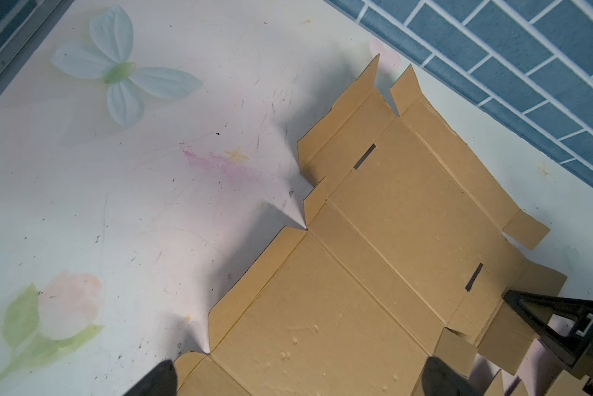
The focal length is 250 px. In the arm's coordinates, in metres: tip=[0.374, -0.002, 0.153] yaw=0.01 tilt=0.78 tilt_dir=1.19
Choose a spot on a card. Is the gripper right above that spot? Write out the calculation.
Card: at (336, 309)
Where the gripper would land: (237, 323)
Offset right in the image ≈ 0.098 m
Offset up in the image ≈ 0.009 m
Image right, in the arm's axes = (cos(yaw), sin(yaw)) = (cos(0.01), sin(0.01)) = (1.000, 0.010)
Image up, in the arm's axes = (-sin(yaw), cos(yaw)) = (-0.010, 1.000)
Move = offset right * image right + offset up * image up = 0.098 * (1.000, 0.010) + 0.009 * (-0.010, 1.000) = (0.098, 0.010) m
New position = tip + move = (0.374, -0.002) + (0.098, 0.010) = (0.472, 0.008) m
Distance to move = sqrt(0.098^2 + 0.010^2) = 0.099 m
Lined up (within 0.02 m)? 0.099 >= 0.02, so no
